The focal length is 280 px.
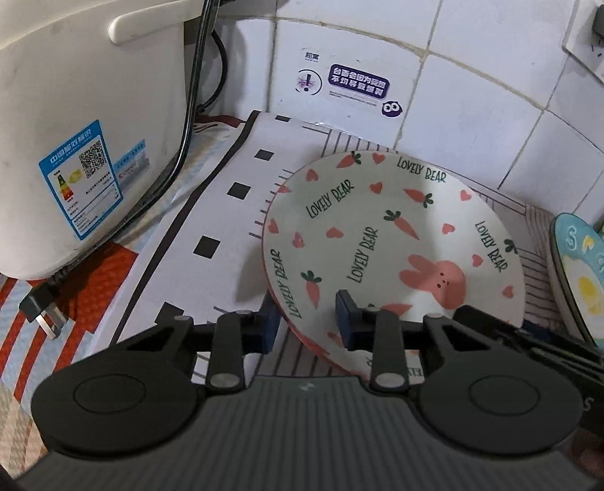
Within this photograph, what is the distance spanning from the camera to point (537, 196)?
0.904 ft

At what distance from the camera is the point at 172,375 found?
0.06 meters

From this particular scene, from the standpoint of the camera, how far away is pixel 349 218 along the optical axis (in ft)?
0.71

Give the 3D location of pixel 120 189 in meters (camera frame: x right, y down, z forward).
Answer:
(-0.125, -0.029, 0.163)

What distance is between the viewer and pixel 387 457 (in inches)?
1.45

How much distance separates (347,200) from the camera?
22.6 centimetres

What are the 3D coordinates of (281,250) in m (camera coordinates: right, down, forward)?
(-0.014, 0.011, 0.173)

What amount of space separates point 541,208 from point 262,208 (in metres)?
0.36

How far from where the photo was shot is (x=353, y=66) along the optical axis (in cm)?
24.3

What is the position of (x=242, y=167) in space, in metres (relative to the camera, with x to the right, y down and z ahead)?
(-0.054, -0.059, 0.245)

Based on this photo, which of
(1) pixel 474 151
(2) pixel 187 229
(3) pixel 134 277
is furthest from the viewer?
(1) pixel 474 151

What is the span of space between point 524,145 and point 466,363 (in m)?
0.31

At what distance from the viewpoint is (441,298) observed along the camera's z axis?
180 mm

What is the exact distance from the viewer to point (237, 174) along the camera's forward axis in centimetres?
23.8

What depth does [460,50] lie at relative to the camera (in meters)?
0.20

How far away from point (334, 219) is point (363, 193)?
1.58 inches

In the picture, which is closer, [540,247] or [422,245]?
[422,245]

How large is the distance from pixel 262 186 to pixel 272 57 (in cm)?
14.5

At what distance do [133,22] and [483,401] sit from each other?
8.45 inches

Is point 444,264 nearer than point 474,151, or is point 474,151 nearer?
point 444,264

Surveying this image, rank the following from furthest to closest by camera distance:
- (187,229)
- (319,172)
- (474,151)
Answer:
(474,151) → (319,172) → (187,229)

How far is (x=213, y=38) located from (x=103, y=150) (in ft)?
0.62

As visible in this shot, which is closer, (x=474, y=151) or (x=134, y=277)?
(x=134, y=277)
